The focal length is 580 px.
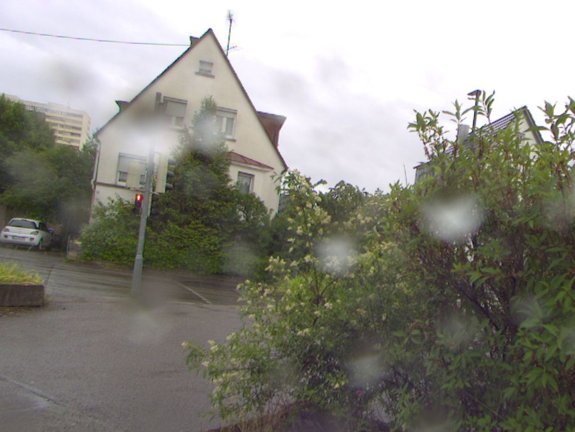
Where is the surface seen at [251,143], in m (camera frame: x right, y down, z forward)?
(-1.62, -3.31, 29.04)

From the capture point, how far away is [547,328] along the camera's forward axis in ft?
6.12

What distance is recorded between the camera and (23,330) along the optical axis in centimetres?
769

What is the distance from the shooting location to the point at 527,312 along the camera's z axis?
82.7 inches

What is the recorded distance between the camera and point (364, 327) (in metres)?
3.21

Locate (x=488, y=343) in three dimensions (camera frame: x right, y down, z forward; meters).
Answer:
(0.95, 0.58, 2.61)

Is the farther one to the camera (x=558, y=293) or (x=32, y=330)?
(x=32, y=330)

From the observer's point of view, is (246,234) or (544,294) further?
(246,234)

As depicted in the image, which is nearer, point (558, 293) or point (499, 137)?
point (558, 293)

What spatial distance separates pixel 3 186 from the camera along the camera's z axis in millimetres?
40778

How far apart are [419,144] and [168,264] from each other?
76.2ft

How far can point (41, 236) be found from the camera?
30.9 m

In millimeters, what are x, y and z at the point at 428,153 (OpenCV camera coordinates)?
(632, -273, 2569)

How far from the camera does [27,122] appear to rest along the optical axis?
41.9m

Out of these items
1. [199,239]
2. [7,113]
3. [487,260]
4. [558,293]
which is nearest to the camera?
[558,293]

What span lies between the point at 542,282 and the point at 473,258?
0.48 metres

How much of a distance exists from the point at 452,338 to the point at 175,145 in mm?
26951

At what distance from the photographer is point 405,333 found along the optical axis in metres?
2.79

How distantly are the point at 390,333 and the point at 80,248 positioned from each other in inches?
925

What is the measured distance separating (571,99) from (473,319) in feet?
3.42

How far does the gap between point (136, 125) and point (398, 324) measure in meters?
27.2

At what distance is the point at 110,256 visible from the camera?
25.0 m

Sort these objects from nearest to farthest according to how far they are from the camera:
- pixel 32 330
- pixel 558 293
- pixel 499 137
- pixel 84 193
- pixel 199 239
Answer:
pixel 558 293, pixel 499 137, pixel 32 330, pixel 199 239, pixel 84 193
